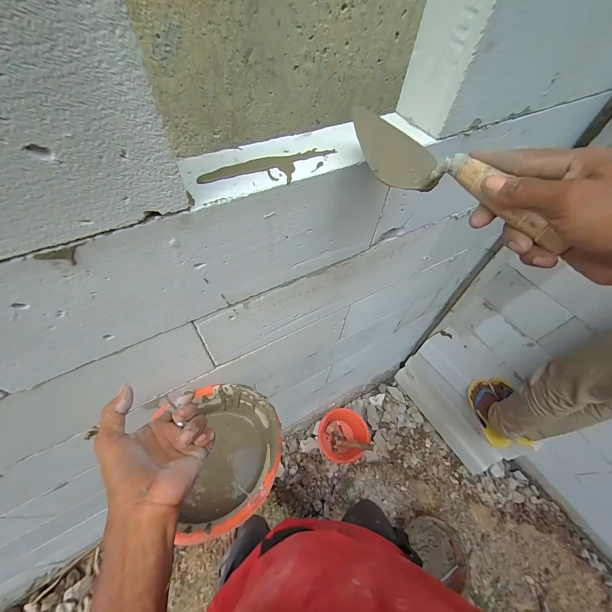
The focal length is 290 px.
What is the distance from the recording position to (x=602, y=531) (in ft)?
4.15

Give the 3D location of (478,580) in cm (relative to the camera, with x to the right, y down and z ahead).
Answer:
(68.8, 109.4, 114.8)

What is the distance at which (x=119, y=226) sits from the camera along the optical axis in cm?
29.1

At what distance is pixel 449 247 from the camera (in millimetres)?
792

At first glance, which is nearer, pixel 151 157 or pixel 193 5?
pixel 151 157

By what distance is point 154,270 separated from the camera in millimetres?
354

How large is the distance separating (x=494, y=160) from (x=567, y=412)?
3.138 ft

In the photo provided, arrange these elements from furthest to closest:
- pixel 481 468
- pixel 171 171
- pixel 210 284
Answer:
pixel 481 468, pixel 210 284, pixel 171 171

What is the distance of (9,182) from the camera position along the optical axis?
0.22 meters

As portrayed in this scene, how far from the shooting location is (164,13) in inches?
15.45

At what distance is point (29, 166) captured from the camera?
0.728 feet

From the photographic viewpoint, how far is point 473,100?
1.361 feet

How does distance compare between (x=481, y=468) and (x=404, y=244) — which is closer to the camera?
(x=404, y=244)

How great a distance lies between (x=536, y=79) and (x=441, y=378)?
139.0 centimetres

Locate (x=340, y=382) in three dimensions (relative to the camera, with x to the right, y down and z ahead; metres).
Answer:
(0.165, 0.371, 1.396)

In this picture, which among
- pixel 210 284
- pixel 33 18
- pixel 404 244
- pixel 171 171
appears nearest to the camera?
pixel 33 18

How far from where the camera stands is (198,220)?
1.086 feet

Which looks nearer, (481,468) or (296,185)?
(296,185)

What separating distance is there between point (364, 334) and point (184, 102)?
0.81m

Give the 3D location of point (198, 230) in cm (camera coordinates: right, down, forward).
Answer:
(-12.6, -8.9, 34.2)

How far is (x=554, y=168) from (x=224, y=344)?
0.53 meters

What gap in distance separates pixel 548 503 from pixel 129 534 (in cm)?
190.6

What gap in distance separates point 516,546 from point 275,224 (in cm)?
167.6
